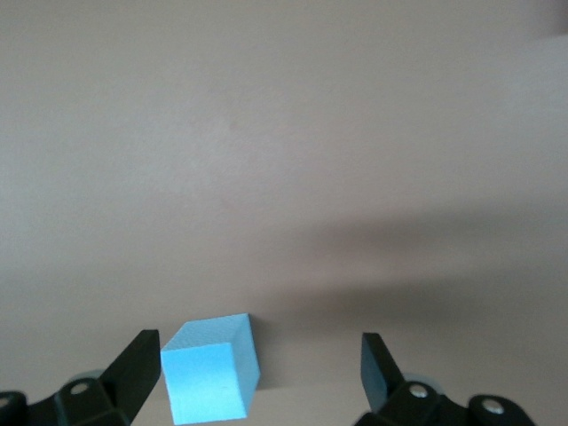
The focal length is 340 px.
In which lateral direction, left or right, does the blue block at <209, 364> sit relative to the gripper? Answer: Left
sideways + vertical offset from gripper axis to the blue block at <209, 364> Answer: Left 4.6 centimetres / down 6.4 centimetres
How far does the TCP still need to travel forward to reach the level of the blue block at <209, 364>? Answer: 8.8 centimetres
